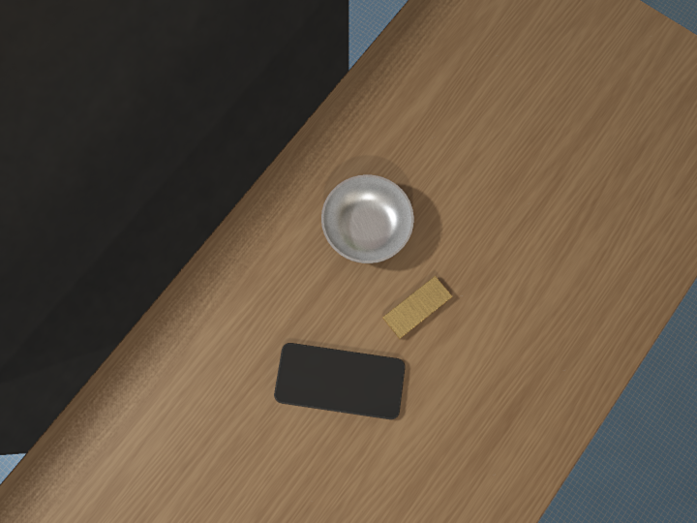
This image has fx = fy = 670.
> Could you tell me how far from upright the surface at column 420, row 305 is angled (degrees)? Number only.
90
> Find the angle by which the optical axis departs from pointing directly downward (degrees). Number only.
14
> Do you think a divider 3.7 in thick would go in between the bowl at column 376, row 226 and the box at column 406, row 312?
no
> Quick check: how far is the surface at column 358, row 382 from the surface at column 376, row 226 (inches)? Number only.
7.8
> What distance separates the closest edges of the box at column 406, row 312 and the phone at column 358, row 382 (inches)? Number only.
0.9
